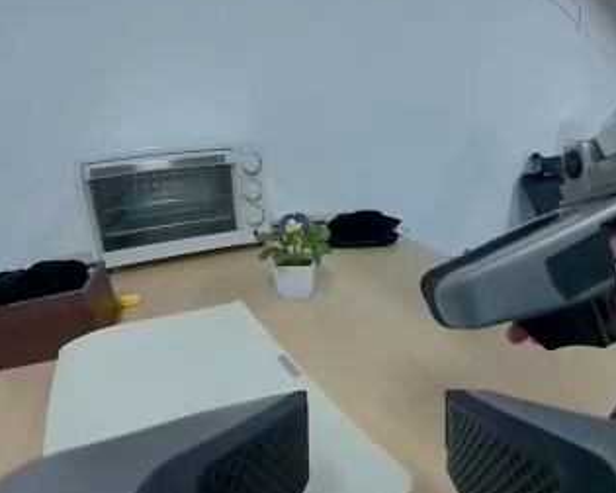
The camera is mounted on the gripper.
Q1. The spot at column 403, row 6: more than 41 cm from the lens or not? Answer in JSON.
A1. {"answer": true}

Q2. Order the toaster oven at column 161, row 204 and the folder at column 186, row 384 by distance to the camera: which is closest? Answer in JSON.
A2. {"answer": "folder"}

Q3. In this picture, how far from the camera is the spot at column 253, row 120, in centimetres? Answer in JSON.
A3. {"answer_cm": 92.0}

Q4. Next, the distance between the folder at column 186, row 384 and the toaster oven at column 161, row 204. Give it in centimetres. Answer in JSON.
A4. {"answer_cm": 51.6}

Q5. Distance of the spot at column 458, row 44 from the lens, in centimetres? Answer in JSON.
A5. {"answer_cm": 108.1}

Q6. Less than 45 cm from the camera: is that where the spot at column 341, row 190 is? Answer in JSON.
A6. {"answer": false}

